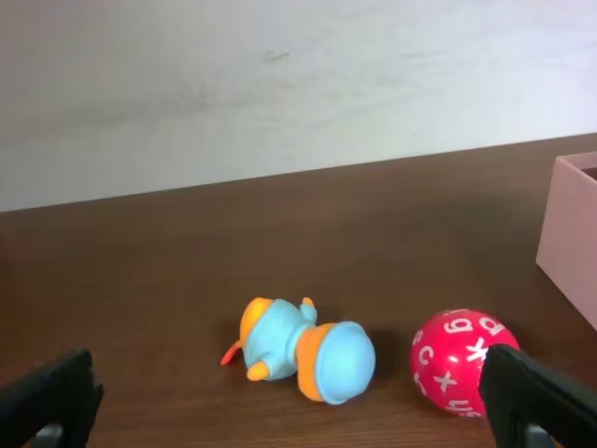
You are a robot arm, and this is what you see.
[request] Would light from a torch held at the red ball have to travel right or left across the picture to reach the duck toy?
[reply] left
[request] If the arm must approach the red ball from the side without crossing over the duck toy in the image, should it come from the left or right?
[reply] right
